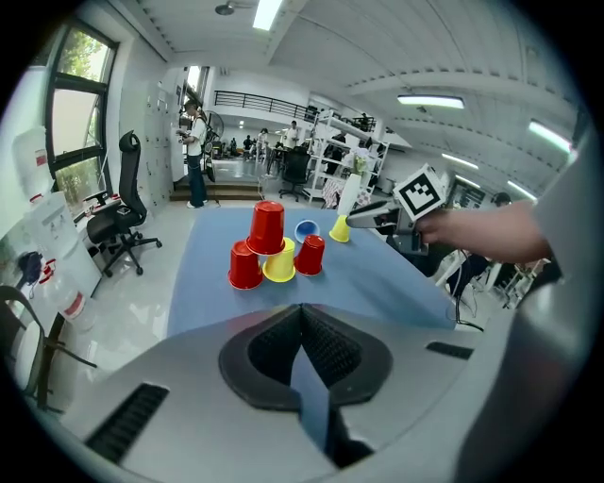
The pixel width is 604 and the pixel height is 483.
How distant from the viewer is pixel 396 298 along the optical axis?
311 mm

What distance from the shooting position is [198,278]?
0.830ft

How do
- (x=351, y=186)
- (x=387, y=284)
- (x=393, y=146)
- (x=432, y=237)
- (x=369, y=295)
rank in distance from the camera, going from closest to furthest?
(x=432, y=237) < (x=369, y=295) < (x=387, y=284) < (x=351, y=186) < (x=393, y=146)

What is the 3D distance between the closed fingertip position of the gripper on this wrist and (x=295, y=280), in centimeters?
20.9

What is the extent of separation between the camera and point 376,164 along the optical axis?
3722 millimetres

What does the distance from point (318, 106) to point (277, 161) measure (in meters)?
5.36

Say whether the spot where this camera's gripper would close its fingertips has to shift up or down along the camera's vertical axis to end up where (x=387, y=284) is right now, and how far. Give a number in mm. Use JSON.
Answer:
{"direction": "down", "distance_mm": 80}

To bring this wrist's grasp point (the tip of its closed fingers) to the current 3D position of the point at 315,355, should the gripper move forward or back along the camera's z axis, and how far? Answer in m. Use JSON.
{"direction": "back", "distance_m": 0.024}

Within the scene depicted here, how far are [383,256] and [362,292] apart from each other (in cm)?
22.6

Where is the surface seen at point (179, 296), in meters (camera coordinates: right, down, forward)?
(-0.224, 0.112, 0.207)

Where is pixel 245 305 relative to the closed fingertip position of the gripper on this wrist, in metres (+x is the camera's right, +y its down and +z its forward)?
(-0.107, 0.072, 0.127)

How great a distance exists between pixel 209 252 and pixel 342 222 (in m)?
0.41

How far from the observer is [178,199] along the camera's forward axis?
2.04 m

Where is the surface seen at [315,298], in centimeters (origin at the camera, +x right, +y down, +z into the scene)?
(3.3, 12.9, 28.2)

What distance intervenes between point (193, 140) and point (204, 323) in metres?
2.30

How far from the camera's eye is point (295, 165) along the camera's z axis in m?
3.05

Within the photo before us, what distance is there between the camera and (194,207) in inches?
76.91

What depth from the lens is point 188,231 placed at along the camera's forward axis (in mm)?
1478

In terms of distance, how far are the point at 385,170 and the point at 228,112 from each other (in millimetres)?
7700

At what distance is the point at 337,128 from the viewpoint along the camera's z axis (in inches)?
110.06

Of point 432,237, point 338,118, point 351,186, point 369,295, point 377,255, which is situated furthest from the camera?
point 338,118

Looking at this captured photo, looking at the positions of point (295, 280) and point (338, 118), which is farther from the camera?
point (338, 118)

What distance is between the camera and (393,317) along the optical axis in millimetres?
262

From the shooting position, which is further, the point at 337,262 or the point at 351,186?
the point at 351,186

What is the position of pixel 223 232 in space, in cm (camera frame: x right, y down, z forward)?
(-23.3, -1.3, 40.3)

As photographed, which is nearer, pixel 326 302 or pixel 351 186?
pixel 326 302

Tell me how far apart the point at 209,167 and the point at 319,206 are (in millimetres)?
2260
